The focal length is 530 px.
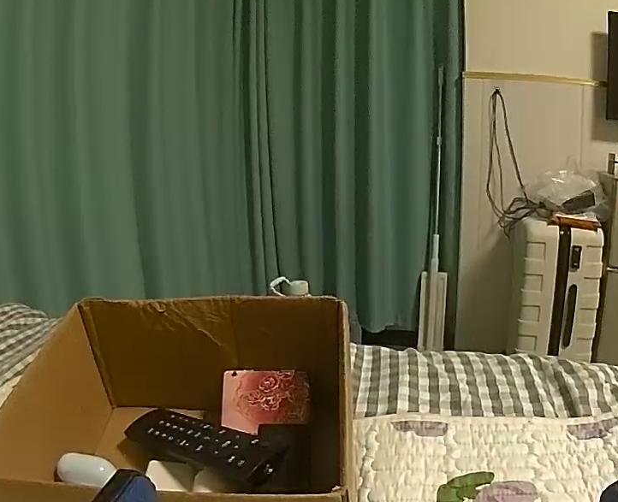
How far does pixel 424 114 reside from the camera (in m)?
2.070

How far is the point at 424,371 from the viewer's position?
47.2cm

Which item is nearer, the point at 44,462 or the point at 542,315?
the point at 44,462

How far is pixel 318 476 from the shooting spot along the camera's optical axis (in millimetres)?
328

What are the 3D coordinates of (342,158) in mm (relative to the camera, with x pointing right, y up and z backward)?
(136, 389, -2199)

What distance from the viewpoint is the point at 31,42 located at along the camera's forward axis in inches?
45.85

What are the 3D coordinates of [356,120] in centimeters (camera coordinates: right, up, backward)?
(18.8, 55.1, -216.6)

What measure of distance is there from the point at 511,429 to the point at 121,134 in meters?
1.439

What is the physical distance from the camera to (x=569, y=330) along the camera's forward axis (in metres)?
1.561

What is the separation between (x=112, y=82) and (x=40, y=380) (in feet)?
4.394

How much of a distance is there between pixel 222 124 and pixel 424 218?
91.9 centimetres

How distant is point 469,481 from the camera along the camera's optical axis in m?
0.332

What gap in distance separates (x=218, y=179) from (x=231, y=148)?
0.548 feet

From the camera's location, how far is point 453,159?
6.651 ft

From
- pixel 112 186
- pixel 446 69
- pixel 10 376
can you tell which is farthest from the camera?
pixel 446 69

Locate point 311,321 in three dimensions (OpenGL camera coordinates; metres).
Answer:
(0.002, -0.053, -0.393)

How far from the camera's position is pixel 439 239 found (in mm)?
2133

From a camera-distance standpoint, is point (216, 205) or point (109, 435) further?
point (216, 205)

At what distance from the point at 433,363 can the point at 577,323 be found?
1.300 metres

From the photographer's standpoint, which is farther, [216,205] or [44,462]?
[216,205]

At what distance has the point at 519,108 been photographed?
74.27 inches

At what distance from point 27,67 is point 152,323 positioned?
1.114 m

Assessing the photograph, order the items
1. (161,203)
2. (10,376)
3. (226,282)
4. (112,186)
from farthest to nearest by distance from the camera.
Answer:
1. (226,282)
2. (161,203)
3. (112,186)
4. (10,376)
